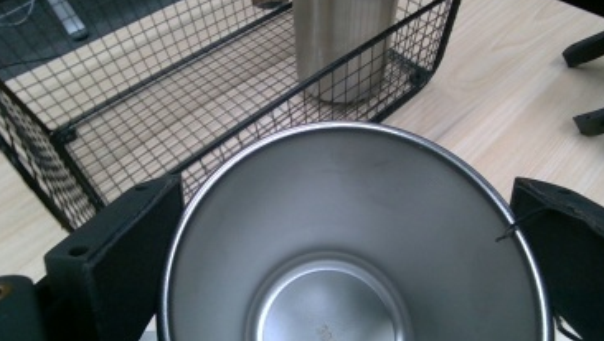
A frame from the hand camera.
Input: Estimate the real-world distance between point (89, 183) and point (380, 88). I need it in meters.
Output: Looks like 0.279 meters.
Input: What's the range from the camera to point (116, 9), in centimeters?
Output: The depth is 155.6 centimeters.
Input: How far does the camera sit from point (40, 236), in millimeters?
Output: Estimated at 288 millimeters.
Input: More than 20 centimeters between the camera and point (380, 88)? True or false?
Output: True
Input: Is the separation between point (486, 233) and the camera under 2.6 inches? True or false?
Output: False
